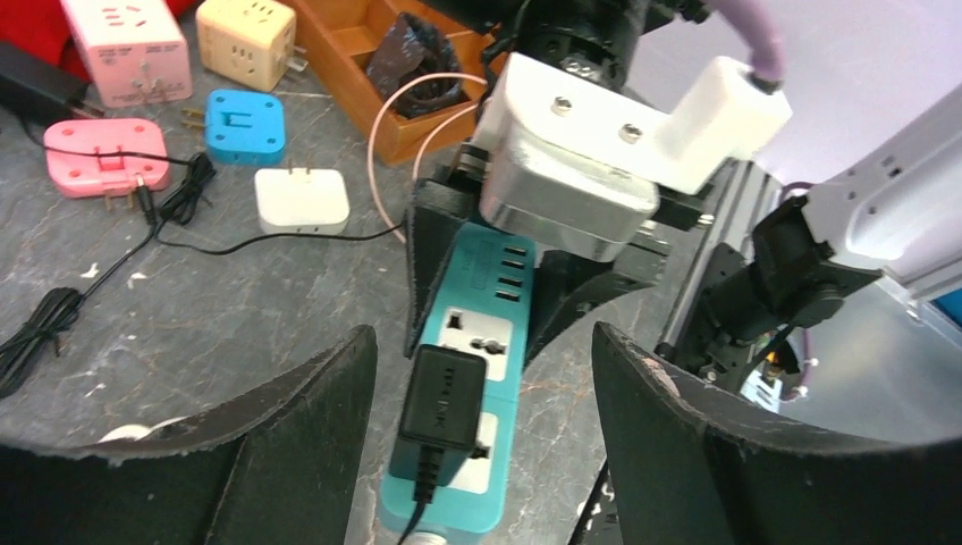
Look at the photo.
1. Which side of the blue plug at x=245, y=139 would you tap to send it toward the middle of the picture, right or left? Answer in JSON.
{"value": "left"}
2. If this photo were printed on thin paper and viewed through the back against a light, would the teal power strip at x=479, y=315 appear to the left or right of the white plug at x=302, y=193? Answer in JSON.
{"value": "left"}
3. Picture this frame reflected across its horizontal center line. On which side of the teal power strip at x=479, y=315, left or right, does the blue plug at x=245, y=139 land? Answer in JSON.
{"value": "left"}
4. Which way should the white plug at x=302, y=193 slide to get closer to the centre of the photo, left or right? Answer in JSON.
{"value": "right"}
